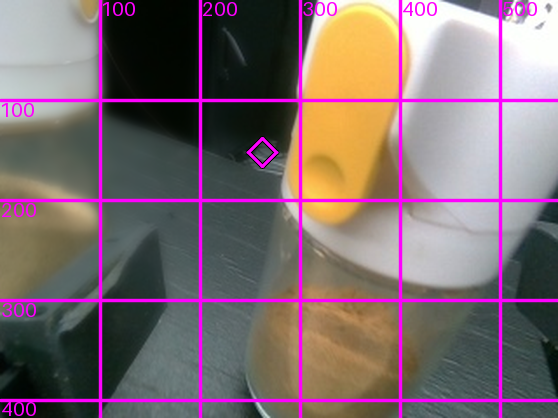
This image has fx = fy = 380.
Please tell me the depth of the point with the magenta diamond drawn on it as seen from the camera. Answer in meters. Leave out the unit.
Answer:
2.43
